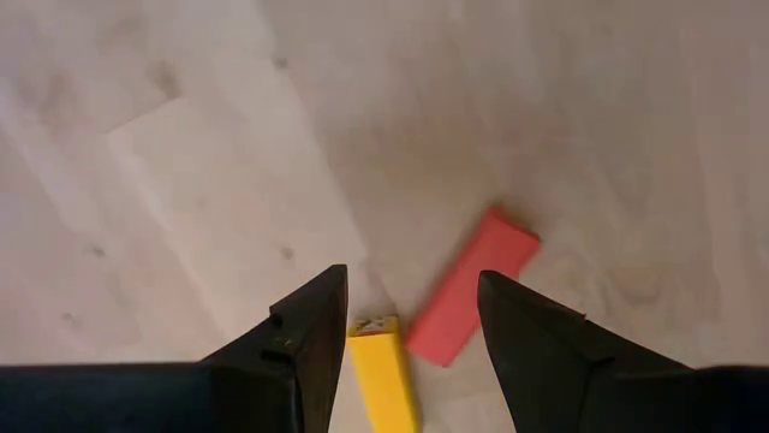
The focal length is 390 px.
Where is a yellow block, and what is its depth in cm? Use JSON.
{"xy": [383, 375], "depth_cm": 18.9}
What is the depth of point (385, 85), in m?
0.159
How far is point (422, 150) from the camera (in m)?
0.166
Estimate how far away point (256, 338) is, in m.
0.066
